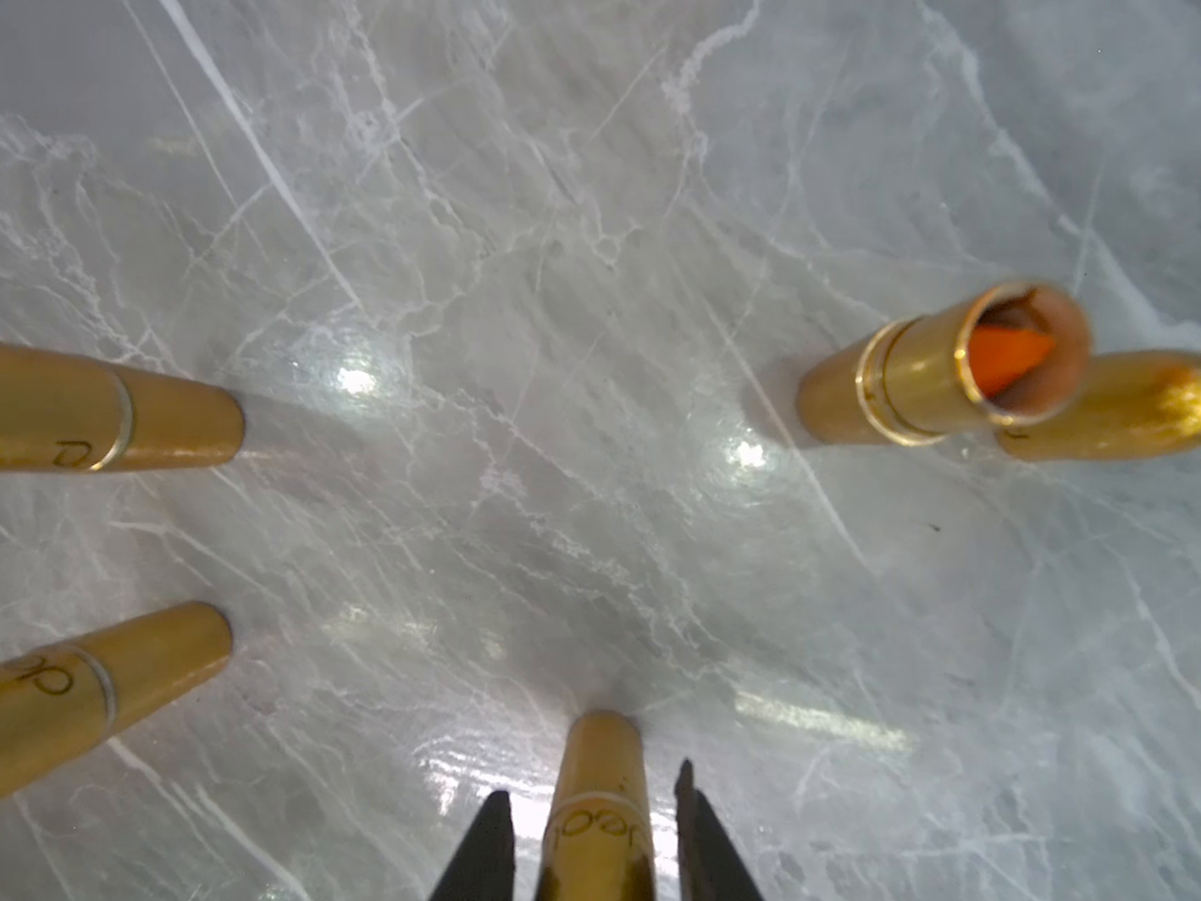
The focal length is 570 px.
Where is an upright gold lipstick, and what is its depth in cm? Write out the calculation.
Location: (596, 845)
Edges: (541, 863), (654, 863)
Span in the image = 654 − 541 = 113 px
True span ≈ 1.7 cm
Depth = focal length × true span ÷ span in the image = 570 × 1.7 ÷ 113 = 8.6 cm
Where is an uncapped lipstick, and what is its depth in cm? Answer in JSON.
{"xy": [944, 378], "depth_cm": 7.5}
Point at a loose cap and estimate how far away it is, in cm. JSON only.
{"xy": [1120, 405], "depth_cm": 9.8}
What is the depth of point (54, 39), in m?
0.131
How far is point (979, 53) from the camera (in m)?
0.122
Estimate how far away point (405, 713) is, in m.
0.135
